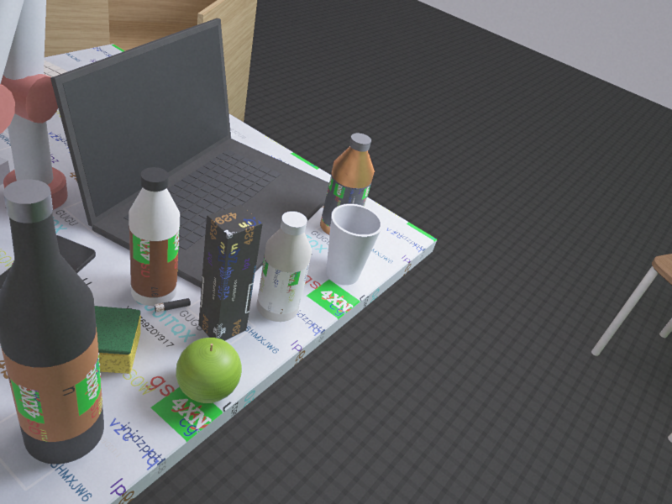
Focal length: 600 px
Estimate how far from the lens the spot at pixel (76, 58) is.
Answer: The spot at pixel (76, 58) appears at a camera distance of 123.8 cm.
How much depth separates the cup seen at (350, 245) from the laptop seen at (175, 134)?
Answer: Measured from the camera, the laptop seen at (175, 134) sits behind the cup seen at (350, 245) by 14.2 cm.
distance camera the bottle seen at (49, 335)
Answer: The camera sees the bottle seen at (49, 335) at a depth of 47.3 cm.
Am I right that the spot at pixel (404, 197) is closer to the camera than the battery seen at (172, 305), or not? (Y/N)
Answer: N
